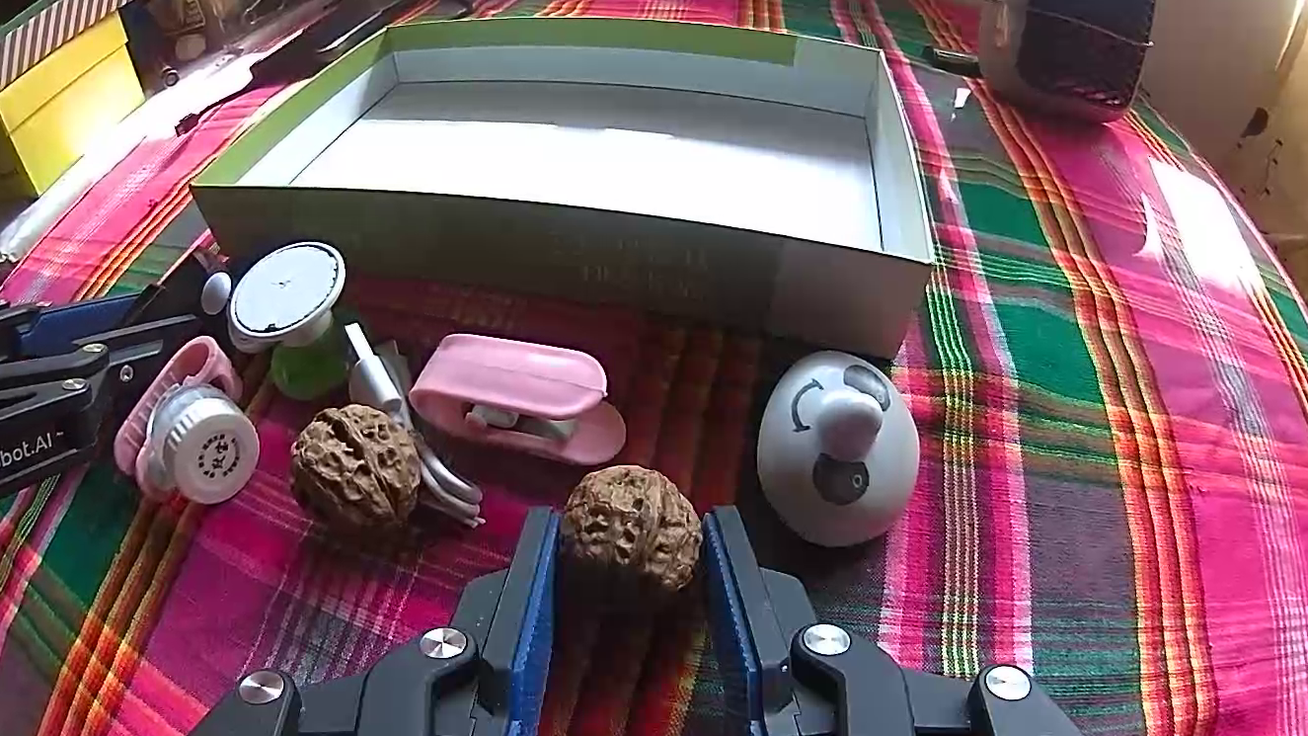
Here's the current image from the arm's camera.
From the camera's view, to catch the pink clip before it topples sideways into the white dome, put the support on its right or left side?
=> right
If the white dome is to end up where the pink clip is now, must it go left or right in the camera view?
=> left
